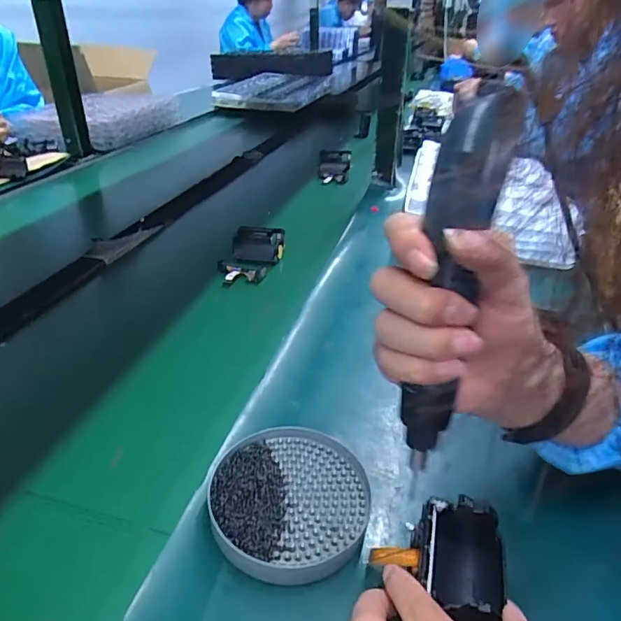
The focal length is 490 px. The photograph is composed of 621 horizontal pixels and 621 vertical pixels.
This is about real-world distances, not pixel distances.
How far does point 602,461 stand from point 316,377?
0.243 m

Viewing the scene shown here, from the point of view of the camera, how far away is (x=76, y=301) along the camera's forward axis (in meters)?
0.633

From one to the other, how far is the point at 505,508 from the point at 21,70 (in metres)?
1.610

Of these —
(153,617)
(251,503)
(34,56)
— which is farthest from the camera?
(34,56)

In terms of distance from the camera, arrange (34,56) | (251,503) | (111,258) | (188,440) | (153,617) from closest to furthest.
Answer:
1. (153,617)
2. (251,503)
3. (188,440)
4. (111,258)
5. (34,56)

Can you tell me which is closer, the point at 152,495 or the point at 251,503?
the point at 251,503

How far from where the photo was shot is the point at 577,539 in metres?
0.360

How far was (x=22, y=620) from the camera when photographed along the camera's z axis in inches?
11.49

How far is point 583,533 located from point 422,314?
243 mm

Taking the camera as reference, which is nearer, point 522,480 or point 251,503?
point 251,503

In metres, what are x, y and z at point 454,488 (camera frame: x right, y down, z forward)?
(0.116, 0.144, 0.395)

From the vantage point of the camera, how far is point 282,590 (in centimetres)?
30.9

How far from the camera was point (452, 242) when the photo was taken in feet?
0.761

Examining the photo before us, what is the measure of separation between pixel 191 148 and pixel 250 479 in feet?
4.111

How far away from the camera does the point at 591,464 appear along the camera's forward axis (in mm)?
345

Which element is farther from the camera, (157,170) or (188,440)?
(157,170)

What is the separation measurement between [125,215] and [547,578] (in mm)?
1252

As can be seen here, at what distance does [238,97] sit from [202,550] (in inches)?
59.26

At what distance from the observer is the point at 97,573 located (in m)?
0.320

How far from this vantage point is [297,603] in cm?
30.4

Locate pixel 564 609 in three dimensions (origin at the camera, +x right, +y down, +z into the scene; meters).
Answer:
(0.167, 0.197, 0.323)

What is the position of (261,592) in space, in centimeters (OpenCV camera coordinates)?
(-3.1, 17.7, 30.7)

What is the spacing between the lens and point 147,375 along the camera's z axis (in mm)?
525
